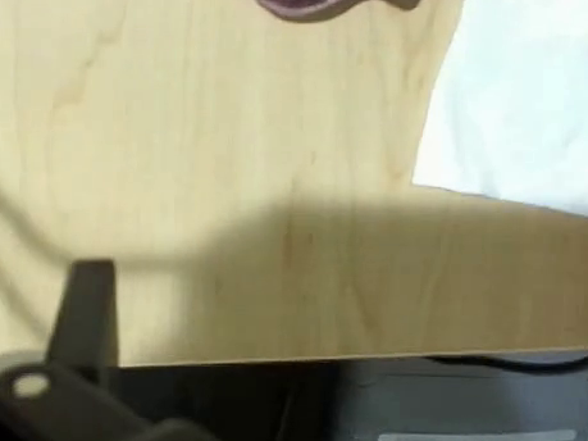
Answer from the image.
camera to the spot at [336, 123] distance pls
Measure in inches. A rough figure will do. Say it as you would aloud.
Answer:
Fifteen inches
Which of the spot at [320, 412] and the spot at [215, 14] is at the greater distance from the camera?
Answer:
The spot at [320, 412]
Estimate the distance that separates the spot at [336, 123] and the spot at [4, 139]. Measure in inches. A rough figure will do. Say it as you would aloud.
Answer:
Five inches
What's the depth to the spot at [4, 139] in inches? A rough figure will do. Say it as you would aloud.
Answer:
Fourteen inches
What depth would a depth sensor at the camera report for the spot at [185, 330] in inches? A rough figure will do. Say it as you would aloud.
Answer:
Sixteen inches
